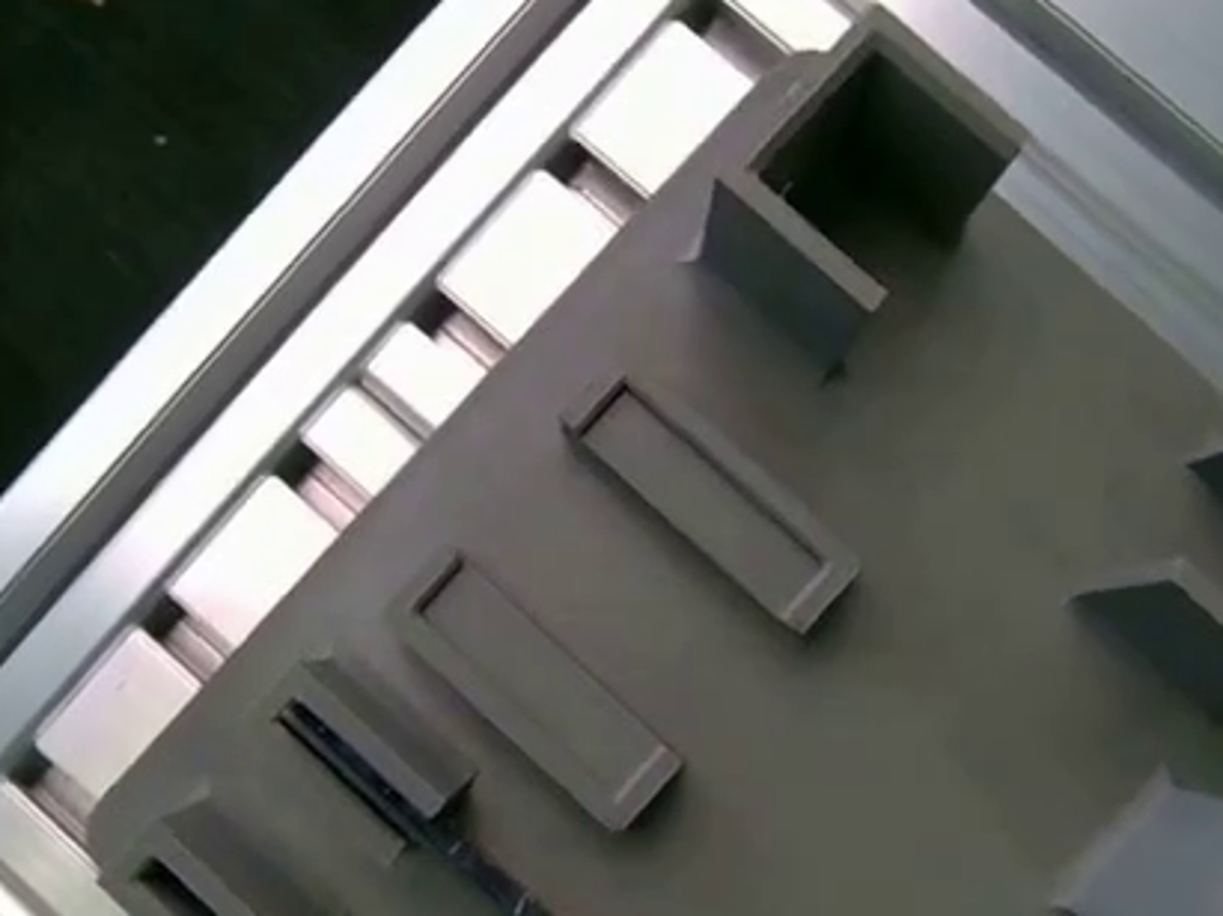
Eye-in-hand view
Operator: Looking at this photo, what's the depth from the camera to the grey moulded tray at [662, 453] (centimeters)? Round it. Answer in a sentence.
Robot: The grey moulded tray at [662, 453] appears at a camera distance of 21 centimeters.
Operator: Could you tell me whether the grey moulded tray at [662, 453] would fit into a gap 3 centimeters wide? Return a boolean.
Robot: true
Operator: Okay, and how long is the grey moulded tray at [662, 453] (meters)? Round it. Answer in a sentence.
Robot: Tip to tip, the grey moulded tray at [662, 453] measures about 0.06 meters.
